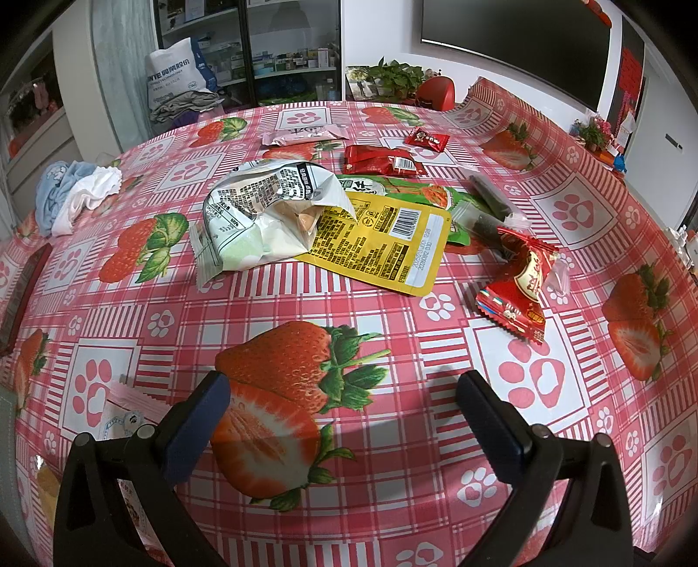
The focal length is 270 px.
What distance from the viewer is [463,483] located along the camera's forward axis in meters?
0.084

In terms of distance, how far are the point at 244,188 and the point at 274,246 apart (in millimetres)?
38

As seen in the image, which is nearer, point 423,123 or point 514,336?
point 514,336

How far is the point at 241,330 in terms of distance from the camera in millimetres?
127

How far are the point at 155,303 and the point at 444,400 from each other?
168 millimetres

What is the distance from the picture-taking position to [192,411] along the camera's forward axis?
7.3 cm

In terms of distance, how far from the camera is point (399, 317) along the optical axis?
0.132 m

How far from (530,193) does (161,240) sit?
13.12 inches

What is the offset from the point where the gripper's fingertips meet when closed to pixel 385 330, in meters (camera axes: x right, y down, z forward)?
(0.021, -0.018, -0.003)

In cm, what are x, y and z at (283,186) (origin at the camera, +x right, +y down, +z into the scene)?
(-3.2, -5.9, 13.2)

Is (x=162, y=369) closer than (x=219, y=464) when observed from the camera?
No

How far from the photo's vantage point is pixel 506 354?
0.388 feet

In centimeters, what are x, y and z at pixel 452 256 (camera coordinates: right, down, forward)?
(6.9, -2.5, 15.8)

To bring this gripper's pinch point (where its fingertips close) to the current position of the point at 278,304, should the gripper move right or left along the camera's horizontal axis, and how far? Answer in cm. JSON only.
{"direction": "left", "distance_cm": 3.3}

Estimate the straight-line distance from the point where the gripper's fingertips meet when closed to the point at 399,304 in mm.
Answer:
43

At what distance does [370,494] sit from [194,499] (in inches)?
2.98

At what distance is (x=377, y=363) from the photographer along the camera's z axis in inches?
4.63

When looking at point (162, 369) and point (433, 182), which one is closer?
point (162, 369)

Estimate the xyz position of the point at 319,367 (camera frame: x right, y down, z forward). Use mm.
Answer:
(-11, 32, 117)

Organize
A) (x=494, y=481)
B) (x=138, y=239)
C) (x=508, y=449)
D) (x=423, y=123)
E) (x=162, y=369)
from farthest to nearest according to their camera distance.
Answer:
(x=423, y=123) → (x=138, y=239) → (x=162, y=369) → (x=494, y=481) → (x=508, y=449)

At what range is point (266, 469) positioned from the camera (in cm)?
9.0

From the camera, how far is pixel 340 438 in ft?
0.323

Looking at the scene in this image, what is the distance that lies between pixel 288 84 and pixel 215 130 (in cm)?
115.5

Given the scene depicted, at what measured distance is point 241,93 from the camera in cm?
104.7

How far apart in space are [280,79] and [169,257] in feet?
4.674

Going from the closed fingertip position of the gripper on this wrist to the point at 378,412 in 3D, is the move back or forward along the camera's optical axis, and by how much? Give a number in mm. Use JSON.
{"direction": "back", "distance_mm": 26}

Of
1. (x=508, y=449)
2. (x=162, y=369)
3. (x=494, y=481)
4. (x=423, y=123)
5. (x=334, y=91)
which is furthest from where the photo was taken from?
(x=334, y=91)
